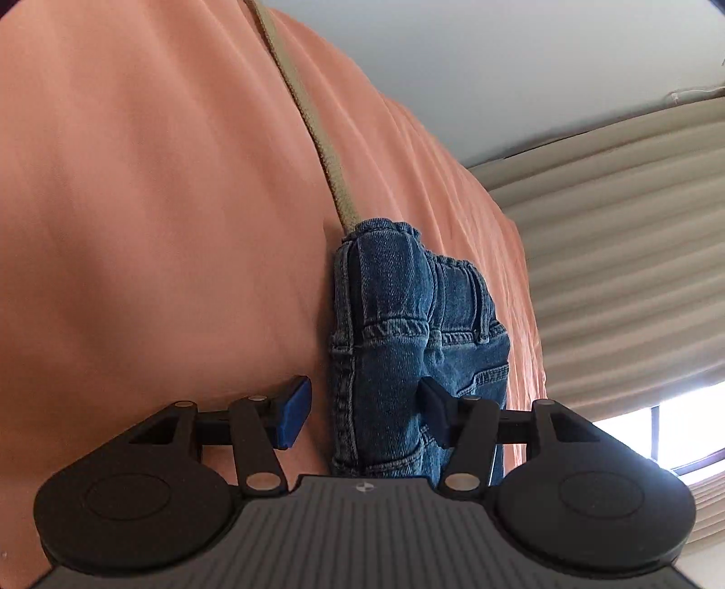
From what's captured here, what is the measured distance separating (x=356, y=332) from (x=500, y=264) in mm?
459

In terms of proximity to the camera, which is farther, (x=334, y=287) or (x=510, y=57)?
(x=510, y=57)

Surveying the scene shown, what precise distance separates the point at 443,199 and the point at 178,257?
259 mm

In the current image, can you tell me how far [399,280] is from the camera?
0.459ft

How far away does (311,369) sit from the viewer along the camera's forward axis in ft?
0.471

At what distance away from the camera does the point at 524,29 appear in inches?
26.65

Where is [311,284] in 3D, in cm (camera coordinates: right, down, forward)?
(-2.3, -0.8, 15.0)

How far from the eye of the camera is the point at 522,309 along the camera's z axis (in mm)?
677

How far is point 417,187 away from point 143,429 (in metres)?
0.242

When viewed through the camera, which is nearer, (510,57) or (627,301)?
(510,57)

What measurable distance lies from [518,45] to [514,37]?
1.99 inches

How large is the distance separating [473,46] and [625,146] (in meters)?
1.068

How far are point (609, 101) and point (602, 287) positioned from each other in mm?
891

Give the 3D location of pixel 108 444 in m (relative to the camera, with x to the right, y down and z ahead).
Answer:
(-0.062, 0.035, 0.060)

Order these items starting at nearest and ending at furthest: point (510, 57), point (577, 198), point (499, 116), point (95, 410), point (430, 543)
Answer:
point (430, 543) → point (95, 410) → point (510, 57) → point (499, 116) → point (577, 198)

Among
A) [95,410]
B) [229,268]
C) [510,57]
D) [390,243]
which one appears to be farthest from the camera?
[510,57]

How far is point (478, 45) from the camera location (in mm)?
756

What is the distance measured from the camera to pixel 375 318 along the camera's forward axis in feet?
0.449

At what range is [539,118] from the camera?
4.028ft

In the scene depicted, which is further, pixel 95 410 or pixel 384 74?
pixel 384 74

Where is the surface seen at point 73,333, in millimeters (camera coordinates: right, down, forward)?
(-79, 9, 68)

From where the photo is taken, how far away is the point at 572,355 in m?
1.401

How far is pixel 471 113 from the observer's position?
1.146 meters
